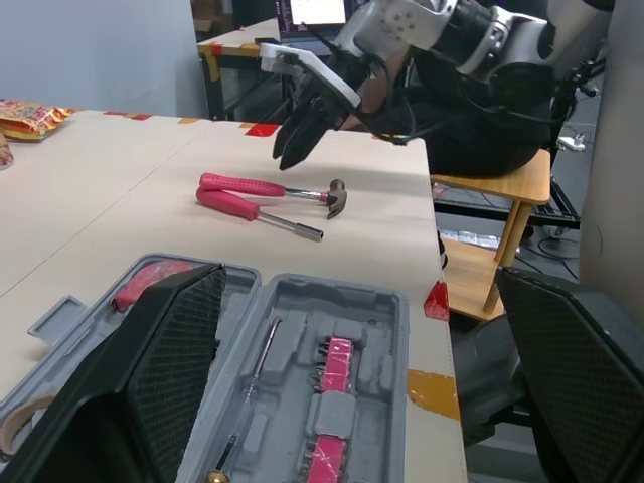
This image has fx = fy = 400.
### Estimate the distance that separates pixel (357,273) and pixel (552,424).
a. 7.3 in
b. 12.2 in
b

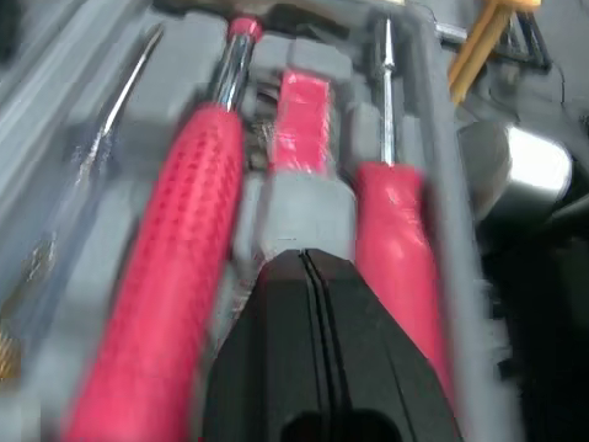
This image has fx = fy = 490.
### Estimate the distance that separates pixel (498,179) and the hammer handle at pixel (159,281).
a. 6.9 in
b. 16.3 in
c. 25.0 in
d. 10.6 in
d

